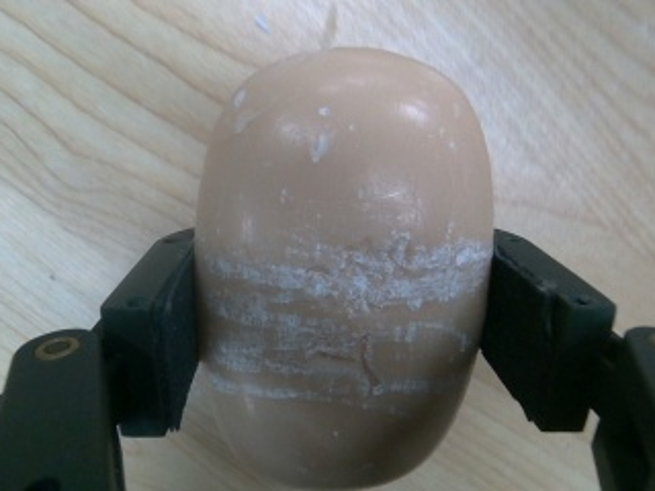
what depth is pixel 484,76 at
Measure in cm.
10.6 cm
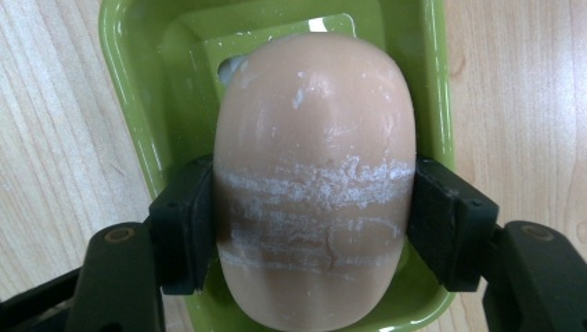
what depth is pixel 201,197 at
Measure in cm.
6.8 cm
